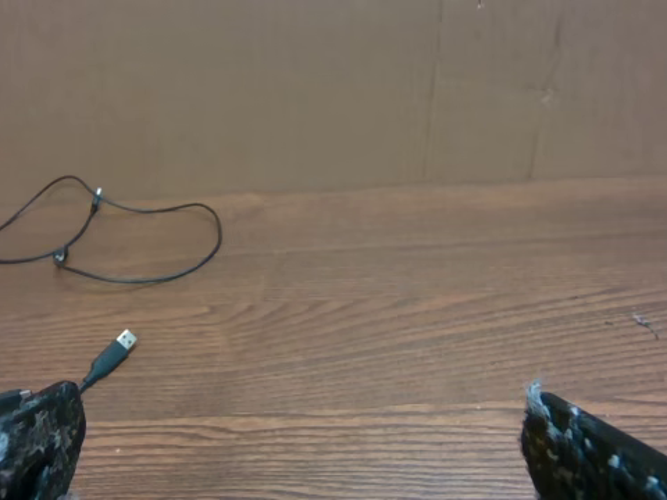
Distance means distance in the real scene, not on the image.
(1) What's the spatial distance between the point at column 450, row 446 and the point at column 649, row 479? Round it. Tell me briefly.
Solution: Roughly 23 centimetres.
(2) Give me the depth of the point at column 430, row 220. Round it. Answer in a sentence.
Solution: Its depth is about 53 centimetres.
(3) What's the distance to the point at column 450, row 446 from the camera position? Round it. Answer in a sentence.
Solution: I'd say 27 centimetres.
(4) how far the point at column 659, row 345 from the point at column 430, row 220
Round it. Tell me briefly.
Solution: Just about 25 centimetres.
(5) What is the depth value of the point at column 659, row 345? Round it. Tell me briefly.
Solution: Approximately 35 centimetres.
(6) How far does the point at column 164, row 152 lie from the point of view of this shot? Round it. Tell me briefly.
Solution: Roughly 58 centimetres from the viewpoint.
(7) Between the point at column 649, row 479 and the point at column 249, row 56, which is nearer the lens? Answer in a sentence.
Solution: That's the point at column 649, row 479.
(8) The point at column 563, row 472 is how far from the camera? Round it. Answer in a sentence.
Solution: The point at column 563, row 472 sits about 8 centimetres away.
